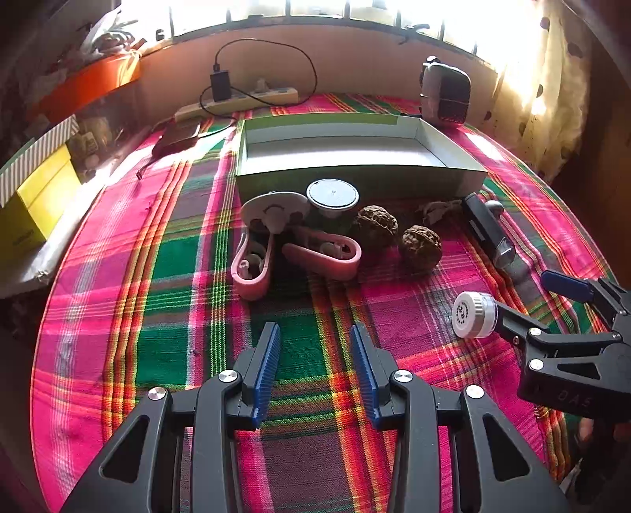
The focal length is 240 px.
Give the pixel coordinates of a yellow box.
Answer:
(35,201)

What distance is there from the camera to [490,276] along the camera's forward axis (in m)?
0.15

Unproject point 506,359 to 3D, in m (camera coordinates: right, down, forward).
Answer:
(0.123, 0.058, 0.112)

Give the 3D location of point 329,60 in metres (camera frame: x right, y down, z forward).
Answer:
(0.034, -0.504, 0.428)

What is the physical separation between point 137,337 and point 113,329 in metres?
0.03

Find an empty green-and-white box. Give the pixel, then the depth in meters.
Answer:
[355, 174], 0.175 meters

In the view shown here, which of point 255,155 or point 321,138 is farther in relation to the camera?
point 321,138

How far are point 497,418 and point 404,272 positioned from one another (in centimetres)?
11.4

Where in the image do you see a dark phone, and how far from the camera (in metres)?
(177, 136), 0.288 metres

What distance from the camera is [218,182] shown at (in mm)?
218

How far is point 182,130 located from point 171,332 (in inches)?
13.68

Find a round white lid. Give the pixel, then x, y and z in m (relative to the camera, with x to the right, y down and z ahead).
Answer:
(332, 193), at (0.011, -0.048, 0.153)

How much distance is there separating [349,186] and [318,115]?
6.54 inches

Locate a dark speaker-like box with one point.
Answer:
(446, 93)

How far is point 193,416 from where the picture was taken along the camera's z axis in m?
0.06

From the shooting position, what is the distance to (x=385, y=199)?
20.1cm

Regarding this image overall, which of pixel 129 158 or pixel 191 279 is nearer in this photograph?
pixel 191 279

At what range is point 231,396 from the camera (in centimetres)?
7.0

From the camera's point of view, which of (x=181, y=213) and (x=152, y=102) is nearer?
(x=181, y=213)

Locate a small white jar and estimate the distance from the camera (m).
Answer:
(473, 315), 0.108 m

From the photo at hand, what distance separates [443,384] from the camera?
108 mm

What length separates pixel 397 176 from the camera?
184 millimetres

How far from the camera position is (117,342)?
0.12 m
